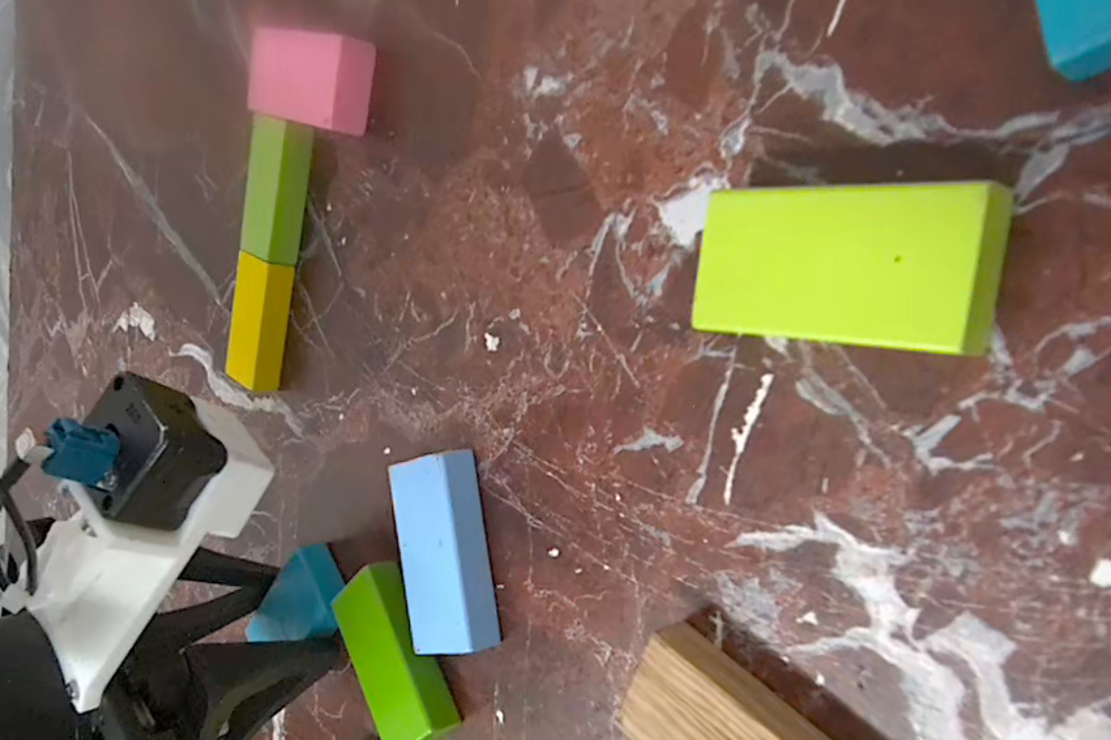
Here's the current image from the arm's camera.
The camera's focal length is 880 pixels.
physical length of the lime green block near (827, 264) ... 62 millimeters
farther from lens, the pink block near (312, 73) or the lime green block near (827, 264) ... The pink block
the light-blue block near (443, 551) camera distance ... 283 millimeters
